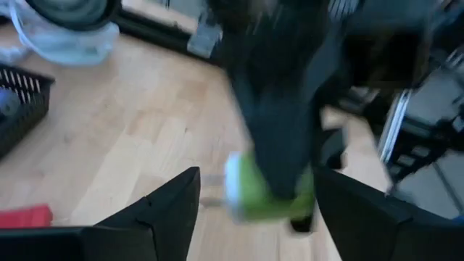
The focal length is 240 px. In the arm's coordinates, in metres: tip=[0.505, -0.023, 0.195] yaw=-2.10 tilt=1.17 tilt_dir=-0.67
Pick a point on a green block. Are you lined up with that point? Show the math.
Green block: at (264, 192)
Spot straight below the gripper: (255, 174)
Error right in the picture ~ 0.003 m
Error up in the picture ~ -0.010 m
Picture right, in the arm's axes = (cos(yaw), sin(yaw)) = (cos(-2.10), sin(-2.10)) = (-0.505, -0.863)
Picture up, in the arm's axes = (-sin(yaw), cos(yaw)) = (0.863, -0.505)
Move = error right * picture right + error up * picture up = 0.003 * (-0.505, -0.863) + (-0.010) * (0.863, -0.505) = (-0.010, 0.002) m
New position = tip + move = (0.505, -0.023) + (-0.010, 0.002) = (0.495, -0.021) m
Length of the move = sqrt((-0.010)**2 + 0.002**2) = 0.010 m
Lined up (within 0.02 m)? 0.010 < 0.02, so yes
